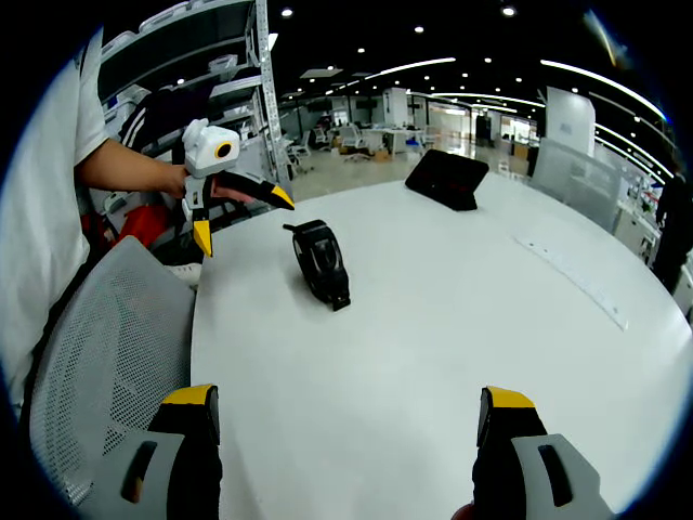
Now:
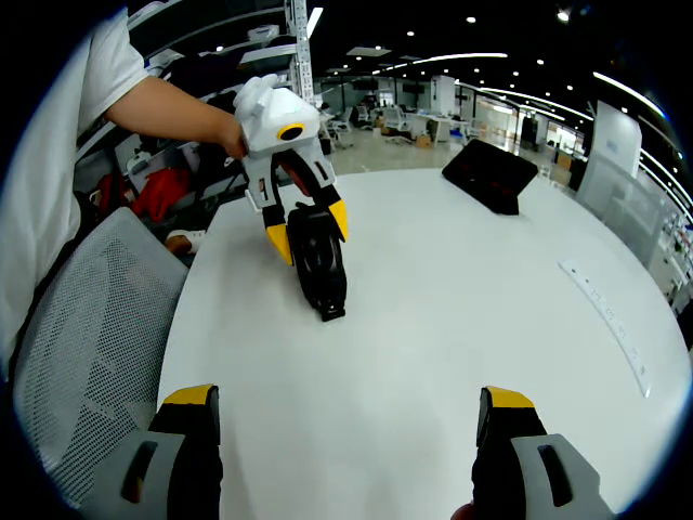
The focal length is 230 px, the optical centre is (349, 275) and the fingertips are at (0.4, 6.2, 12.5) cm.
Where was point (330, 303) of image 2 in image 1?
[338, 296]
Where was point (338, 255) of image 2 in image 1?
[339, 256]
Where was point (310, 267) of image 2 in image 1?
[319, 267]
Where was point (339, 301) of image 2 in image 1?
[345, 293]
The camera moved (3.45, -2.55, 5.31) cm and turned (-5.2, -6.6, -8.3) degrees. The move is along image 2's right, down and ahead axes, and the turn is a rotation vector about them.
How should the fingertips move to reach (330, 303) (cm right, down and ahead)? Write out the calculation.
Match in image 1: (338, 296)
Lens distortion: small
Corrected for the turn = (338, 296) rotated by (5.2, 6.6, 8.3) degrees = (363, 275)
Disparity in x = 363 − 330 = 33 px
Pixels from centre = 363 − 349 = 14 px
Depth = (focal length × move right − pixels from centre × move ahead) ÷ disparity = (230 × 3.45 − 14 × 5.31) ÷ 33 = (793.5 − 74.34) ÷ 33 = 719.16 ÷ 33 = 21.8 cm
Right of the camera = (x − centre x) × depth ÷ focal length = (330 − 349) × 21.8 ÷ 230 = -1.8 cm
Down from the camera = (y − centre y) × depth ÷ focal length = (303 − 275) × 21.8 ÷ 230 = 2.7 cm
From the fingertips = (right, down, depth) − fingertips = (-1.8, 2.7, 21.8) − (0.4, 6.2, 12.5) = (-2.2, -3.5, 9.3) cm
Between the fingers? no
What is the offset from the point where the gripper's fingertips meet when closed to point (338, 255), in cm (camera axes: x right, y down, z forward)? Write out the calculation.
Match in image 1: (339, 256)
Lens distortion: small
Corrected for the turn = (339, 256) rotated by (5.2, 6.6, 8.3) degrees = (370, 235)
Disparity in x = 370 − 338 = 32 px
Pixels from centre = 370 − 349 = 21 px
Depth = (focal length × move right − pixels from centre × move ahead) ÷ disparity = (230 × 3.45 − 21 × 5.31) ÷ 32 = (793.5 − 111.51) ÷ 32 = 681.99 ÷ 32 = 21.3 cm
Right of the camera = (x − centre x) × depth ÷ focal length = (338 − 349) × 21.3 ÷ 230 = -1.0 cm
Down from the camera = (y − centre y) × depth ÷ focal length = (255 − 275) × 21.3 ÷ 230 = -1.9 cm
From the fingertips = (right, down, depth) − fingertips = (-1.0, -1.9, 21.3) − (0.4, 6.2, 12.5) = (-1.4, -8.1, 8.8) cm
Between the fingers? no
